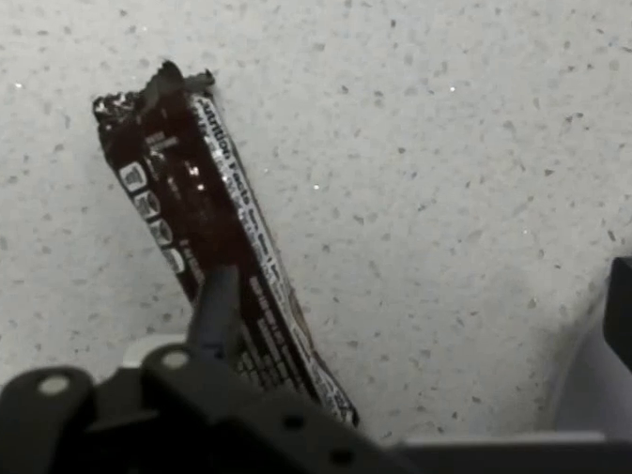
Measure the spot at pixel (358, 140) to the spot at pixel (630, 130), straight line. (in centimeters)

8 cm.

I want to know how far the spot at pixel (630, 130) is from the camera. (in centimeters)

20 cm.

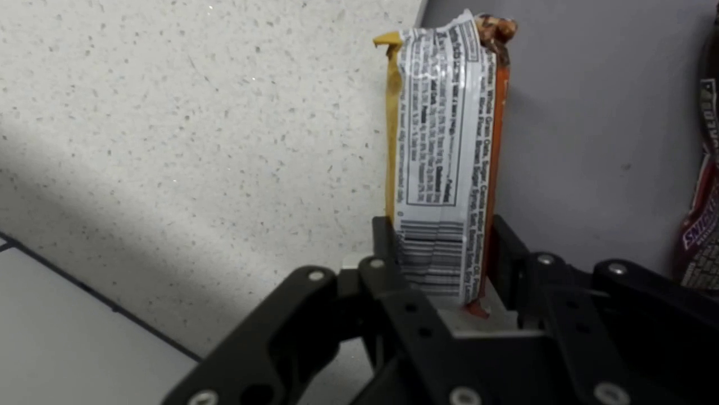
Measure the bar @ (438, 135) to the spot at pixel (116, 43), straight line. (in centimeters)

19 cm.

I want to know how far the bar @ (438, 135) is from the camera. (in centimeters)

15 cm.

